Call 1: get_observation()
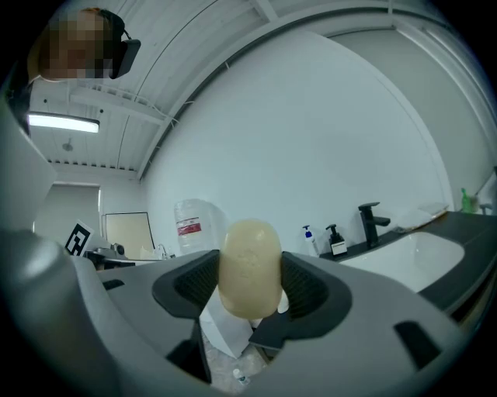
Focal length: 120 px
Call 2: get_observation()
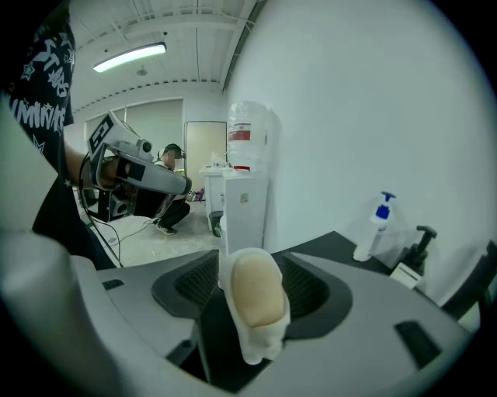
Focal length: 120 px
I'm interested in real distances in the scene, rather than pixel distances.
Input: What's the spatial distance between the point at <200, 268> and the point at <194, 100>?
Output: They're about 340.4 centimeters apart.
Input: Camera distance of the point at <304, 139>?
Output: 43.8 centimeters, roughly.
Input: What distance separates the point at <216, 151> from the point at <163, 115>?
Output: It's about 159.8 centimeters.
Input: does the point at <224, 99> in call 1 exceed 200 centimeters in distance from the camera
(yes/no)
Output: no
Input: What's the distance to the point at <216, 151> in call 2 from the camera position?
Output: Roughly 251.5 centimeters.
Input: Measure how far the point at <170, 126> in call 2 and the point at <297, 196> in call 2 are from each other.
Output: I'd say 308.6 centimeters.
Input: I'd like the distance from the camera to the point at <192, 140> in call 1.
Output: 116.0 centimeters, roughly.
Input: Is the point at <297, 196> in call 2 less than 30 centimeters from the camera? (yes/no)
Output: no
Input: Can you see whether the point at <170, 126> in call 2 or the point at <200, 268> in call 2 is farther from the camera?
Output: The point at <170, 126> in call 2 is the farther one.
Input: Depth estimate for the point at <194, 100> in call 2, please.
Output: About 218.7 centimeters from the camera.
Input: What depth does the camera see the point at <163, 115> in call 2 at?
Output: Approximately 206.1 centimeters.
